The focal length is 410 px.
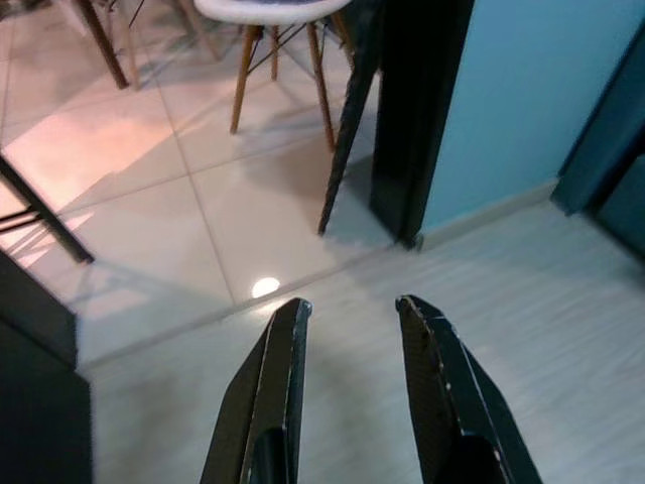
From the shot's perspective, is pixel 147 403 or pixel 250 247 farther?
pixel 250 247

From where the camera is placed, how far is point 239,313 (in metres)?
0.909

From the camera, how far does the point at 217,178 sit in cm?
118.6

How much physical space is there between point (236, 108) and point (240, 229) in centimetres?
43.5

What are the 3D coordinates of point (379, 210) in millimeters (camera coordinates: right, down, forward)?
(134, -81, 1052)

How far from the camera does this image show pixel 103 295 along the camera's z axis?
3.087 feet

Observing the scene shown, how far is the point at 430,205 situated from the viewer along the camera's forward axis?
2.866 ft

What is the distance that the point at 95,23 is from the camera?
1.336 metres

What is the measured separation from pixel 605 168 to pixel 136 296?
111.6 centimetres

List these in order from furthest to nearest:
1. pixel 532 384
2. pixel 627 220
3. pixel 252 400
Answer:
pixel 627 220
pixel 532 384
pixel 252 400

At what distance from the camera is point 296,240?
1033 mm

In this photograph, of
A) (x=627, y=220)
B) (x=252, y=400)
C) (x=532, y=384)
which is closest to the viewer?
(x=252, y=400)

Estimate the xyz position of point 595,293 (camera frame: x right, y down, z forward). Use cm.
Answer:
(59.4, 11.5, 90.4)

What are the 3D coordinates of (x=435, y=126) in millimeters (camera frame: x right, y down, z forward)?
(194, -206, 729)

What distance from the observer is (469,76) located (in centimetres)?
65.2

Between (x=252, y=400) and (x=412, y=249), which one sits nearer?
(x=252, y=400)

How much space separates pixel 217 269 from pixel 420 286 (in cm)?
48.1

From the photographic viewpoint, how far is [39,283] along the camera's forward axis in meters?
0.812

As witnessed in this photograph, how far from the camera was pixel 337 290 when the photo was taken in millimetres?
936

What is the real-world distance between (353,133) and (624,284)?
0.695 meters

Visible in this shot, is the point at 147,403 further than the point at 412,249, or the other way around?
the point at 412,249

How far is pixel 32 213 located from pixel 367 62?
73.2cm

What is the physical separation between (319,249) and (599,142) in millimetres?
683
